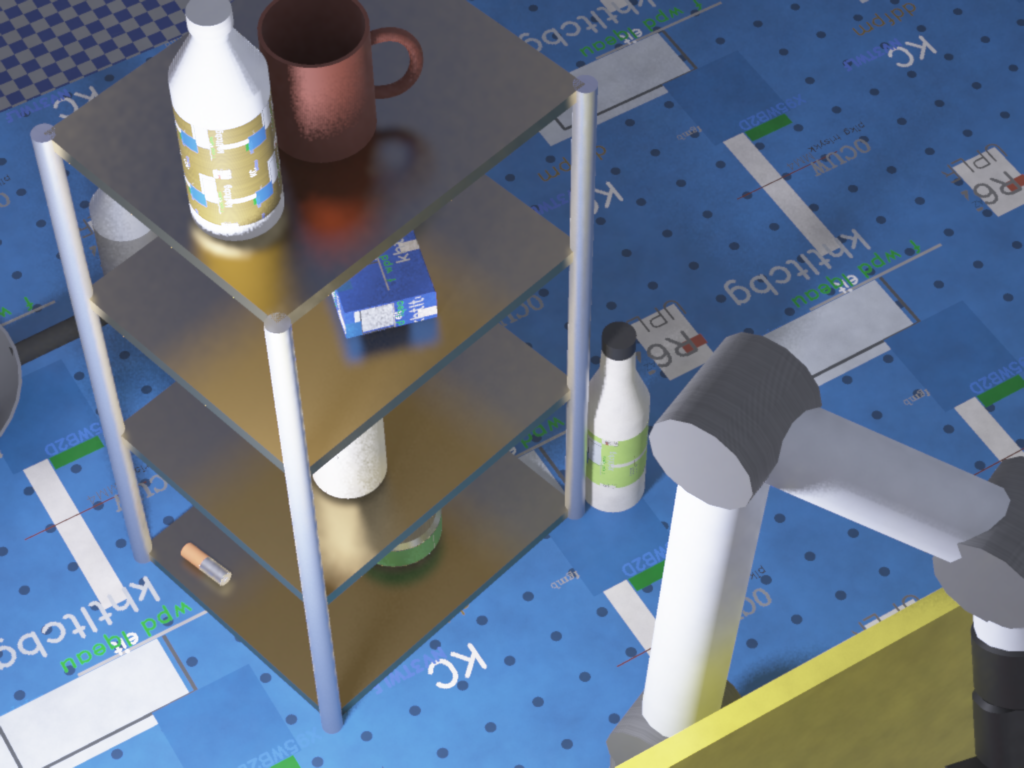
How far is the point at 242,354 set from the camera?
1.92m

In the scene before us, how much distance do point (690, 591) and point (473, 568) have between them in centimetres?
46.1

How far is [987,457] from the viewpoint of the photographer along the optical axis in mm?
2324

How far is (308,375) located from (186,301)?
123 millimetres

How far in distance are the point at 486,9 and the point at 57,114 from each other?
471 millimetres

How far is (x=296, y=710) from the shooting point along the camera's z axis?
2171 millimetres

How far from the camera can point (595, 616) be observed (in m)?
2.23

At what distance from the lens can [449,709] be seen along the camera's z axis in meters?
2.17

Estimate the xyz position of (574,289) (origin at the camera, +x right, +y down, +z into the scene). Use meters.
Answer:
(0.051, -0.077, 2.012)

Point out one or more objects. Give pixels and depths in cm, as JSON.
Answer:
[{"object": "bottle", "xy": [617, 424], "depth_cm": 217.8}, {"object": "mug", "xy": [333, 91], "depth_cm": 172.7}]

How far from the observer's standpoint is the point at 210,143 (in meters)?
1.66

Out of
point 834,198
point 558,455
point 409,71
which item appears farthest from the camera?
point 834,198

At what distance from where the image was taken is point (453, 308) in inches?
76.45

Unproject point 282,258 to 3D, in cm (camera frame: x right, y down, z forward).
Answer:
(-16.0, -8.8, 173.2)

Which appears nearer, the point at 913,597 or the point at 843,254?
the point at 913,597

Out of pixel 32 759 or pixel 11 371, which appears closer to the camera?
pixel 32 759

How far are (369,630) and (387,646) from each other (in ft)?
0.08

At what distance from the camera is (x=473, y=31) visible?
185.9cm
